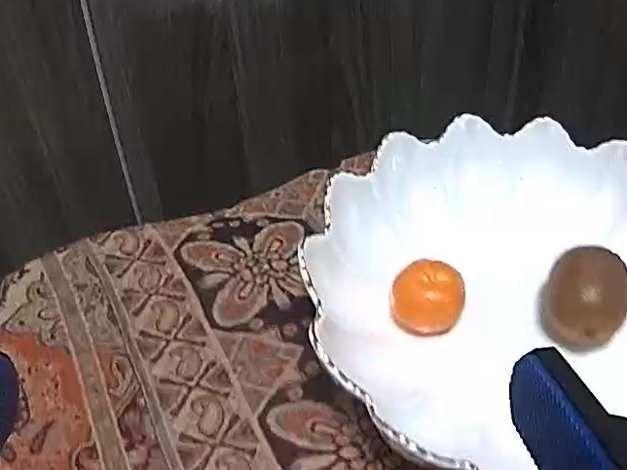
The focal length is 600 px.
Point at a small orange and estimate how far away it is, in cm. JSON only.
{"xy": [429, 291], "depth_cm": 33.7}
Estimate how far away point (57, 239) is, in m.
0.525
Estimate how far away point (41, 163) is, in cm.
47.6
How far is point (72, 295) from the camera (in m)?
0.404
